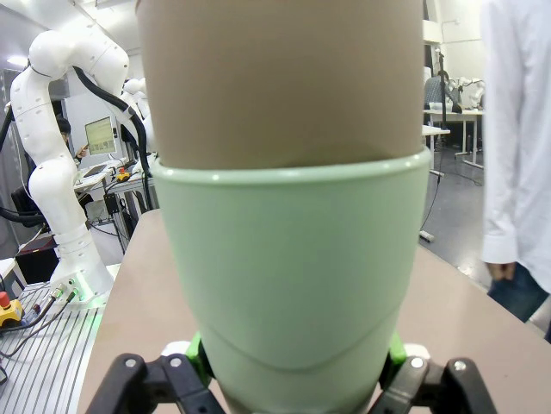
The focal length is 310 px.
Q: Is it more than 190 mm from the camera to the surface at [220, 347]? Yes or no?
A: No
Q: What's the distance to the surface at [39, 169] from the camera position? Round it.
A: It's about 60 cm away.
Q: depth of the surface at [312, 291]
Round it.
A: 6 cm.
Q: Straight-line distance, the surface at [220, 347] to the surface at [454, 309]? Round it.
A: About 42 cm.
